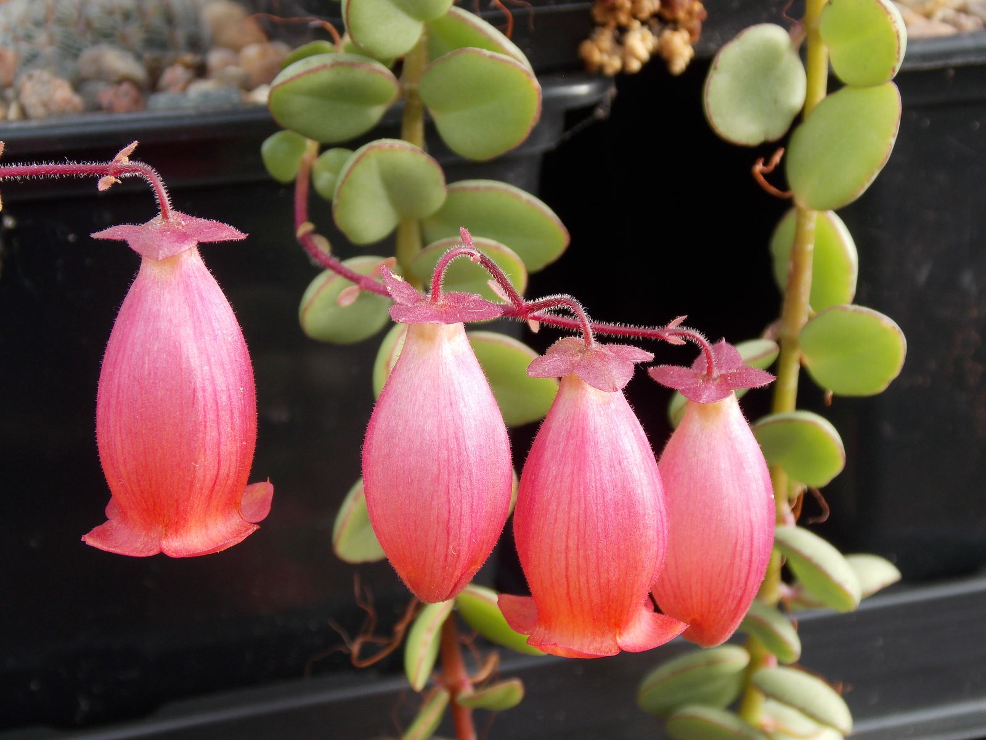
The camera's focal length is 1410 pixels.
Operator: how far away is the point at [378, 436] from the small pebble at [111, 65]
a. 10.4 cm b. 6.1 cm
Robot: b.
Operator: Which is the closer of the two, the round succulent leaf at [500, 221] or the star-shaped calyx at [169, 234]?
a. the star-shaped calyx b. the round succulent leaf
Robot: a.
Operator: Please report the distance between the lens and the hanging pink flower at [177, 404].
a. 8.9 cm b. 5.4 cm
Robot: a.
